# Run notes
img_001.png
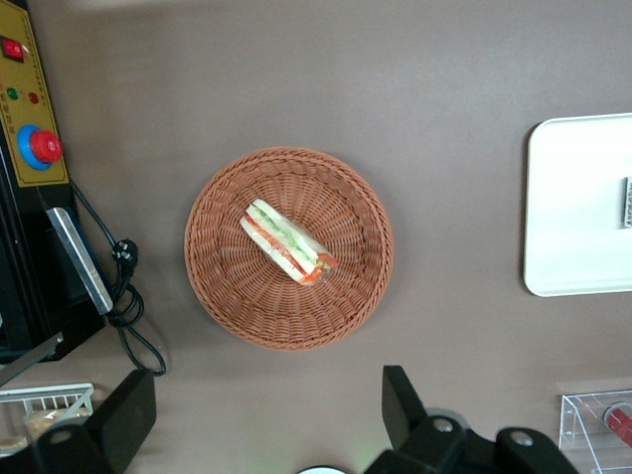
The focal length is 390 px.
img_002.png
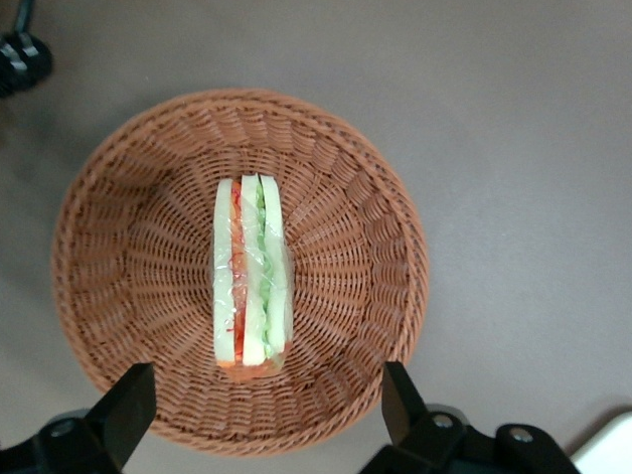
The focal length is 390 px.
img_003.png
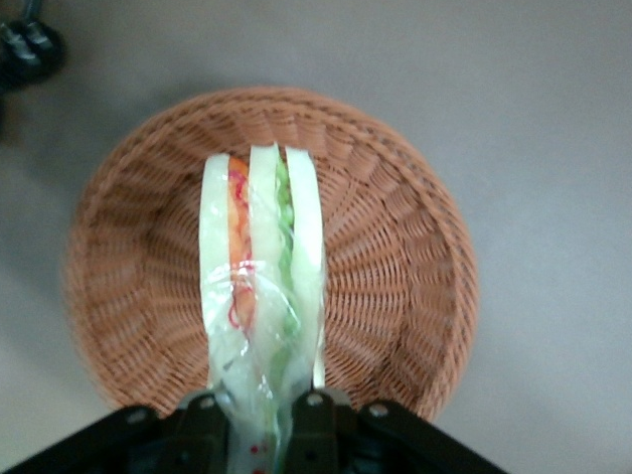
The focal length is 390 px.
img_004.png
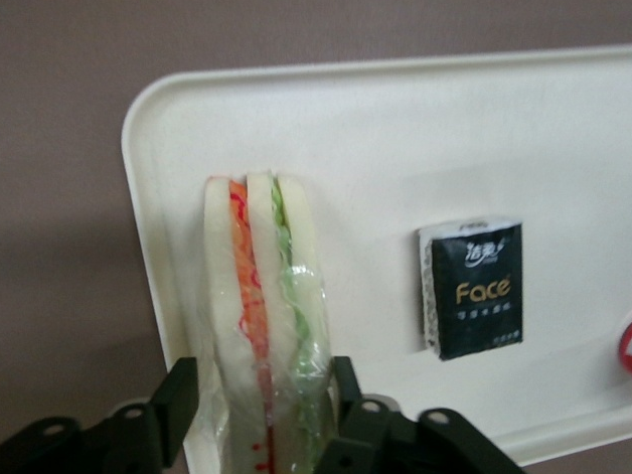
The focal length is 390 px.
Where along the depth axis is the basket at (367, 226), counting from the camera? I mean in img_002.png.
33 cm

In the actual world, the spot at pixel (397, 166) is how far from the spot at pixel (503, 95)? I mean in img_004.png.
8 cm

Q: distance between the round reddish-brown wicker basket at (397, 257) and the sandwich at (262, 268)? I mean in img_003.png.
19 cm

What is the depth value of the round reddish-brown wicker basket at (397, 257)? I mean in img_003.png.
30 cm

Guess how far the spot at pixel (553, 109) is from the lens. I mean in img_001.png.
55 cm

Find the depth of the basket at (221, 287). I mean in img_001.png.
59 cm

